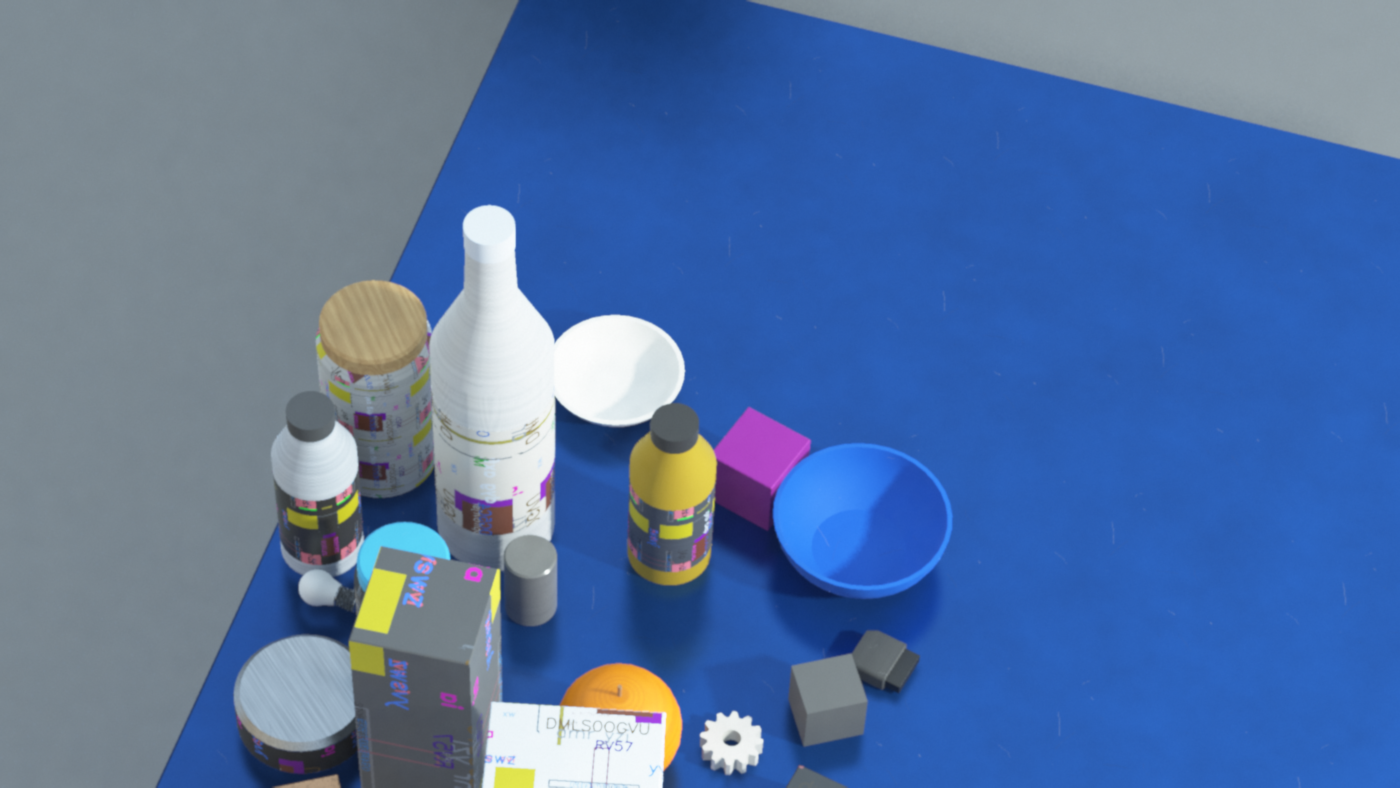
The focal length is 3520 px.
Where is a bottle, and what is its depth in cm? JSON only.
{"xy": [671, 498], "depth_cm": 219.0}
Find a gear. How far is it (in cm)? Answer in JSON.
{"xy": [731, 753], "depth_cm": 217.7}
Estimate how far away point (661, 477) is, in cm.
218.4
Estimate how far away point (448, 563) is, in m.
2.028
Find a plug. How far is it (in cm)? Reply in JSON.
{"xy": [884, 661], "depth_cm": 222.0}
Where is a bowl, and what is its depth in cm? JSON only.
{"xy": [616, 370], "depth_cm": 236.5}
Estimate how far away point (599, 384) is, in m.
2.357
